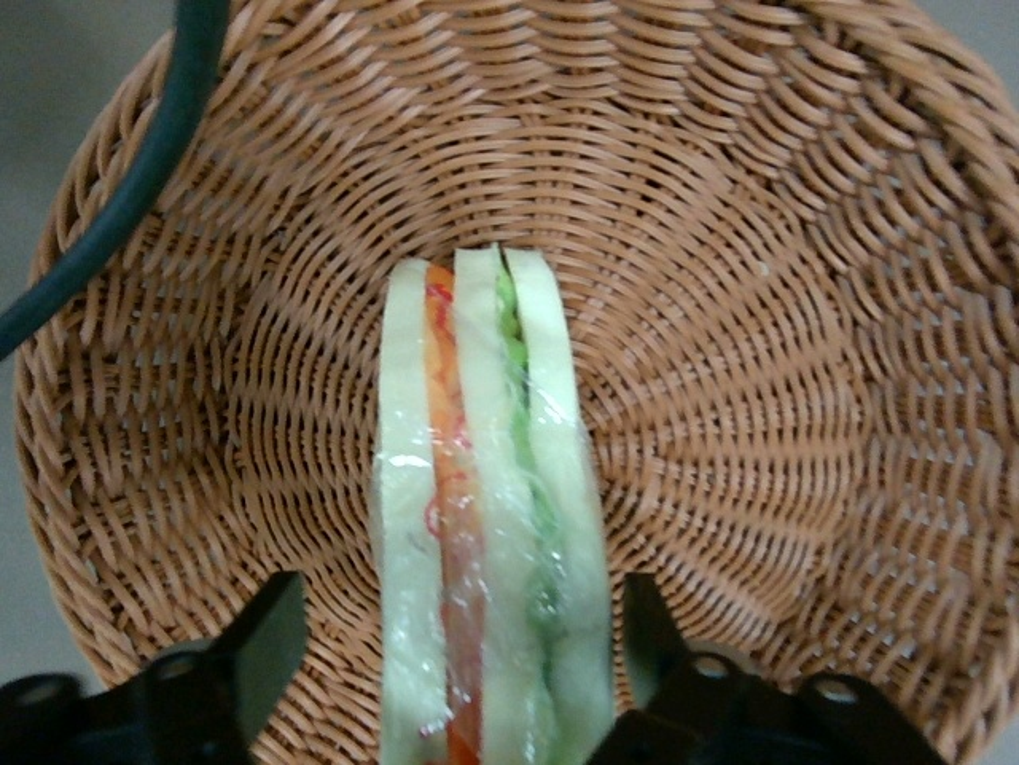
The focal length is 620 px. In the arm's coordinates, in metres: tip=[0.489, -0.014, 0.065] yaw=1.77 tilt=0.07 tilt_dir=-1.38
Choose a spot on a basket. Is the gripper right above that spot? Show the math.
Basket: at (766, 192)
Where the gripper would land: (468, 588)
Error right in the image ≈ 0.088 m
Error up in the image ≈ 0.107 m
Image right, in the arm's axes = (cos(yaw), sin(yaw)) = (cos(1.77), sin(1.77)) = (-0.198, 0.980)
Image up, in the arm's axes = (-sin(yaw), cos(yaw)) = (-0.980, -0.198)
Move = error right × image right + error up × image up = 0.088 × (-0.198, 0.980) + 0.107 × (-0.980, -0.198) = (-0.122, 0.065) m
New position = tip + move = (0.489, -0.014) + (-0.122, 0.065) = (0.367, 0.051) m
Distance to move = √((-0.122)² + 0.065²) = 0.138 m
Lined up (within 0.02 m)? 0.138 ≥ 0.02, so no
